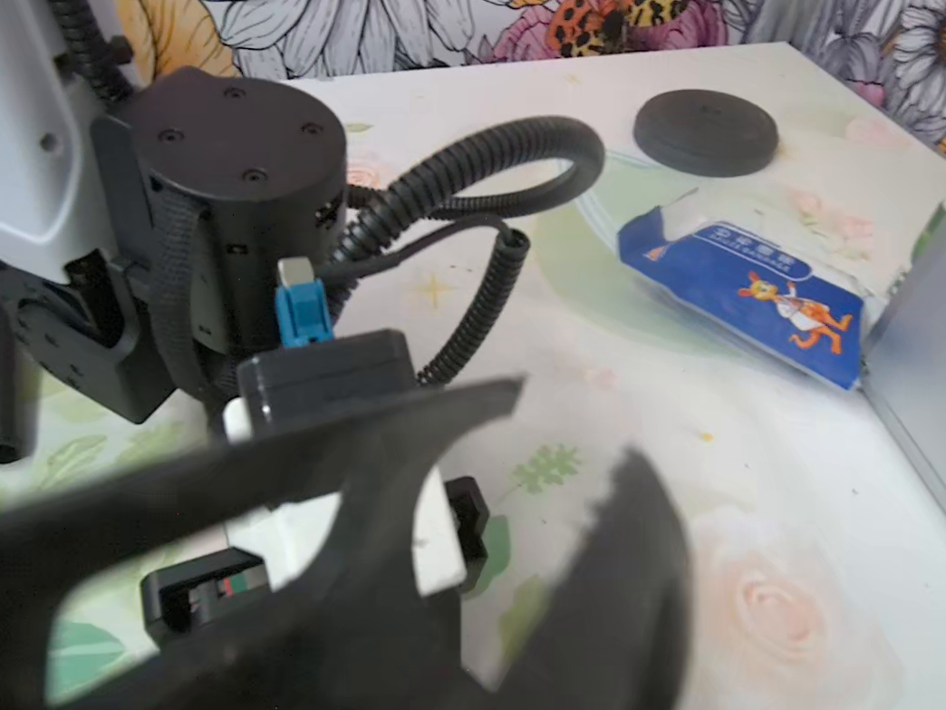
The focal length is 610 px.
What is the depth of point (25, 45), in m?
0.170
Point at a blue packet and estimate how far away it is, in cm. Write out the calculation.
Position in the image: (724, 271)
Edge pixels: (633, 219), (860, 349)
Size in the image = √((860 − 633)² + (349 − 219)²) = 262 px
Physical size ≈ 13.6 cm
Distance from the camera = focal length × physical size / size in the image = 610 × 13.6 / 262 = 31.7 cm
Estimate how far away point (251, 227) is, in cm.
17.2
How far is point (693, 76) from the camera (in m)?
0.584
